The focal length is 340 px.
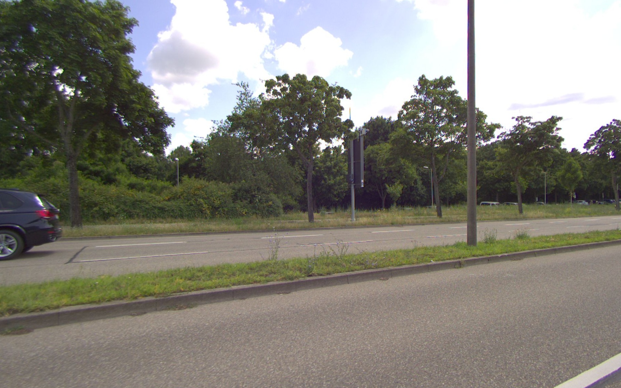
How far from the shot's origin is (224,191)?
82.0ft

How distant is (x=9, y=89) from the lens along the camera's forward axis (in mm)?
15164

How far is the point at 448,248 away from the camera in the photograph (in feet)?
26.5

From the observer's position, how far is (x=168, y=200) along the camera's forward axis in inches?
912

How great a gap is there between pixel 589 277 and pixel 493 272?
5.54 feet

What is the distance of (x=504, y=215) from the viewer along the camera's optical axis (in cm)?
2959

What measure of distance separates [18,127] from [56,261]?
510 inches

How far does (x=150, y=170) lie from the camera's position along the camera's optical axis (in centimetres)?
4135

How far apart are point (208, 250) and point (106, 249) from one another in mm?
3012

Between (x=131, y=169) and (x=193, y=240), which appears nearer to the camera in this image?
(x=193, y=240)

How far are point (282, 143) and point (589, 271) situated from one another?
15.2 m

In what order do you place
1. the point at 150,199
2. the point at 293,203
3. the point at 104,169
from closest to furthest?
1. the point at 150,199
2. the point at 104,169
3. the point at 293,203

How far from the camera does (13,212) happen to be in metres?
8.45

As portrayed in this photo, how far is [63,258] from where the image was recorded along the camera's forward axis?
8134 millimetres

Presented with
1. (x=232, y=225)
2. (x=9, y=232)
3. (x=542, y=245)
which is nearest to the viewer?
(x=9, y=232)

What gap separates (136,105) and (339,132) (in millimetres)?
11044

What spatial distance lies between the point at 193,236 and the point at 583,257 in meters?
13.0

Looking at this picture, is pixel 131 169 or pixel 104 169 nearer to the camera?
pixel 104 169

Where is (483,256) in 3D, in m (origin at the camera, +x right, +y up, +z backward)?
(3.98, -1.39, -7.77)

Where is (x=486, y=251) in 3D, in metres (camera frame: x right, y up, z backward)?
(4.20, -1.33, -8.04)

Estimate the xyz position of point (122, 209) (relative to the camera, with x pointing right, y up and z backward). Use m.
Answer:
(-11.62, -0.93, -21.06)

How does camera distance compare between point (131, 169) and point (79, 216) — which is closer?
point (79, 216)

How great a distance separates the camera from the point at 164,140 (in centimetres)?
1804
